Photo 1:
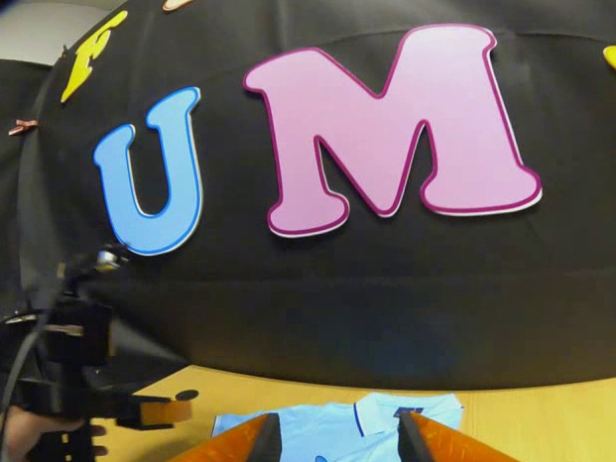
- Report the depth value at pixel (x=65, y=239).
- 71.6 cm
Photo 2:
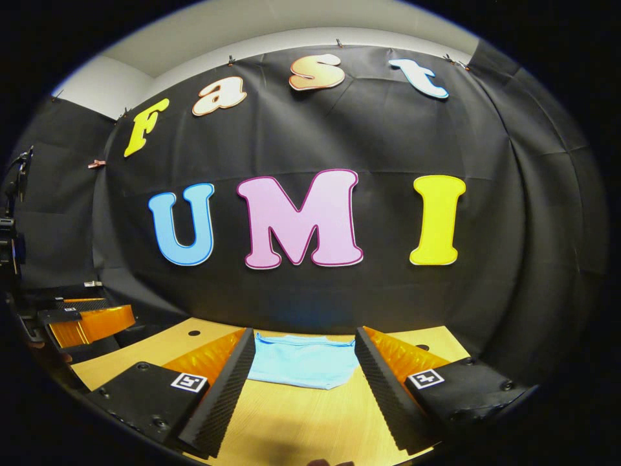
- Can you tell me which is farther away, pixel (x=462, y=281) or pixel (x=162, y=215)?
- pixel (x=162, y=215)
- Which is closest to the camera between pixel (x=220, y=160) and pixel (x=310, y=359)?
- pixel (x=310, y=359)
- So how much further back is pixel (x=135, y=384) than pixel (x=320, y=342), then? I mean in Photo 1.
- 21.0 cm
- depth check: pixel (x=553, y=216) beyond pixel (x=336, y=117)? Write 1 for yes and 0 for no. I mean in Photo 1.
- 0
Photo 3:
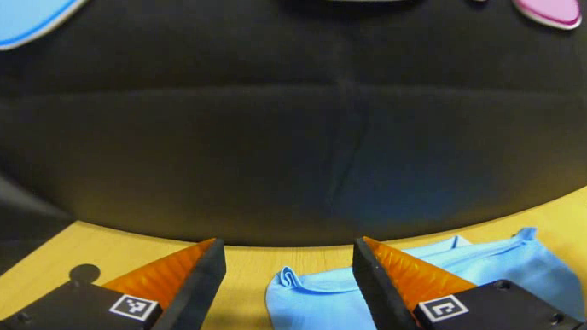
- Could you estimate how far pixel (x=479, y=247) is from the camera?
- 28.5 cm
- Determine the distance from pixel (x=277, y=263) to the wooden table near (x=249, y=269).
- 3.7 cm
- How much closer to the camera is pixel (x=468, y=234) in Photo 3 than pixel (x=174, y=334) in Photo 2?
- 28.7 cm
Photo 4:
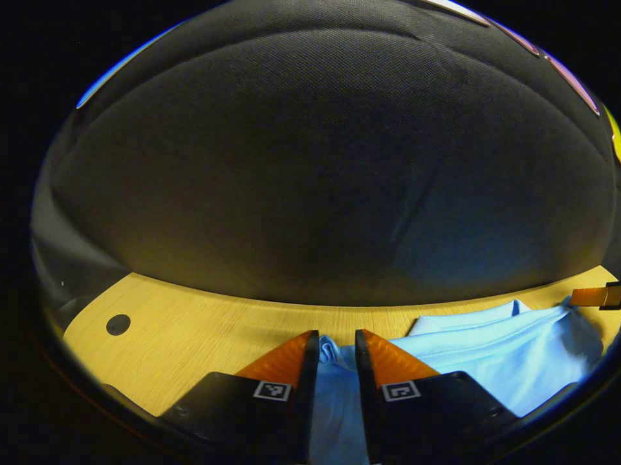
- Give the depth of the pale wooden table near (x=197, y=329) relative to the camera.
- 17.1 cm
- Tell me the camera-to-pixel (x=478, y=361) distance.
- 10.2 cm
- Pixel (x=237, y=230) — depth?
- 14.7 cm
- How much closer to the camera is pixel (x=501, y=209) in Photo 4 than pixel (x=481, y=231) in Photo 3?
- 22.3 cm
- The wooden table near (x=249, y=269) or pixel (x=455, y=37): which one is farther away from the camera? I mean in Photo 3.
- the wooden table near (x=249, y=269)
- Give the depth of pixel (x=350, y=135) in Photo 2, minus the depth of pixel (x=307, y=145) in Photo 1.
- 12.2 cm
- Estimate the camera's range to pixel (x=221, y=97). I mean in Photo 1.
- 45.0 cm
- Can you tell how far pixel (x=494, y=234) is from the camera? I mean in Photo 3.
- 30.5 cm
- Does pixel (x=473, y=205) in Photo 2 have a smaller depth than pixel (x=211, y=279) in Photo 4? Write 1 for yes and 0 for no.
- 0
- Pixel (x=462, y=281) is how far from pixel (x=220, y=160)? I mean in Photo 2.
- 89.0 cm
